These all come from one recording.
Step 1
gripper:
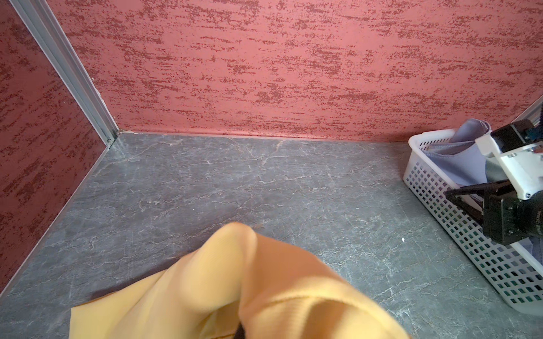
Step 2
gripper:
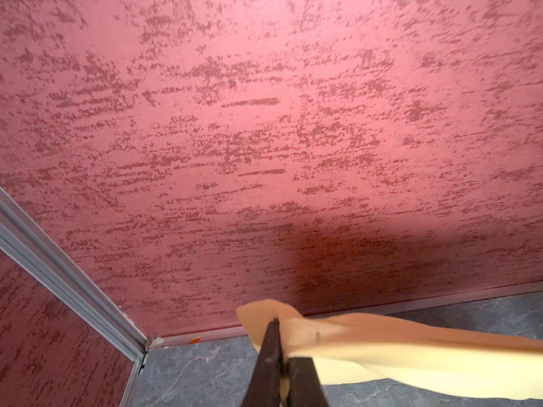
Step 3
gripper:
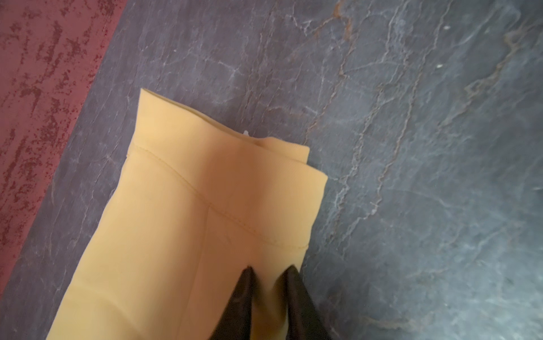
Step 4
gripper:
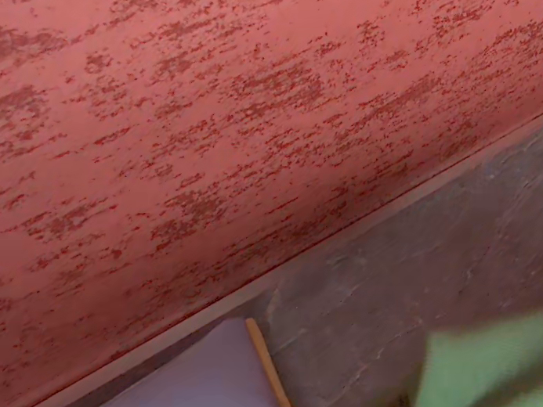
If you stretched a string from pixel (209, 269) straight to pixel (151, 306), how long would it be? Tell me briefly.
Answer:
About 0.063 metres apart.
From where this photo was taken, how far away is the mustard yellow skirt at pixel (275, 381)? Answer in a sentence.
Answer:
It's about 0.518 metres away.
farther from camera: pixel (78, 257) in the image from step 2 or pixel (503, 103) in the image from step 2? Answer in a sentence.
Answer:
Pixel (78, 257) in the image from step 2 is deeper.
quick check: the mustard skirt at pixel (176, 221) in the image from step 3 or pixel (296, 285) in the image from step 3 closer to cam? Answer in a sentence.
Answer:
Pixel (296, 285) in the image from step 3 is the nearer one.
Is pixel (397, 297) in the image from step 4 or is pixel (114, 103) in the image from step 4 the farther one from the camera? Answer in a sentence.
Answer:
I think pixel (397, 297) in the image from step 4.
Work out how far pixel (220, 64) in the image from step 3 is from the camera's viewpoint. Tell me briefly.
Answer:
0.161 metres, roughly.
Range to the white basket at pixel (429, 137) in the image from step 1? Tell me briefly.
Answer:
Roughly 0.440 metres from the viewpoint.
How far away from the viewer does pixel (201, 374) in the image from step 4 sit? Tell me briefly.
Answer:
0.492 metres from the camera.
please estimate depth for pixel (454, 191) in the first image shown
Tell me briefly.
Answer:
Estimated at 0.338 metres.
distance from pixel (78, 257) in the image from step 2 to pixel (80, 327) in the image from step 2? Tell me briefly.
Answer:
Roughly 0.138 metres in a straight line.
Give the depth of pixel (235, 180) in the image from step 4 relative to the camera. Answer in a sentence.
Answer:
It's 0.528 metres away.
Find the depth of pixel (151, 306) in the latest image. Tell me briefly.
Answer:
Depth: 0.602 metres.
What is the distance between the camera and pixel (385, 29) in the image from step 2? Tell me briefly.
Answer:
0.222 metres from the camera.
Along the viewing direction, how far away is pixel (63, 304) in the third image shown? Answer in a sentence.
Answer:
The depth is 0.162 metres.
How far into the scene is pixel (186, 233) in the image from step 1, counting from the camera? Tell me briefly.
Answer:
Roughly 0.354 metres.
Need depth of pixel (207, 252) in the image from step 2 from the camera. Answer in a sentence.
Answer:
Its depth is about 0.407 metres.
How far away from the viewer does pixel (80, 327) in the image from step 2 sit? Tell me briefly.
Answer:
Looks like 0.447 metres.
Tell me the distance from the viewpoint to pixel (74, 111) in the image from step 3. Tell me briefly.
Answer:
0.299 metres, roughly.
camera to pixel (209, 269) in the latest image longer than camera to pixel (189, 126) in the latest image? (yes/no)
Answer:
yes
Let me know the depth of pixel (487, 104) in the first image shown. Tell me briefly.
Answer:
Close to 0.535 metres.
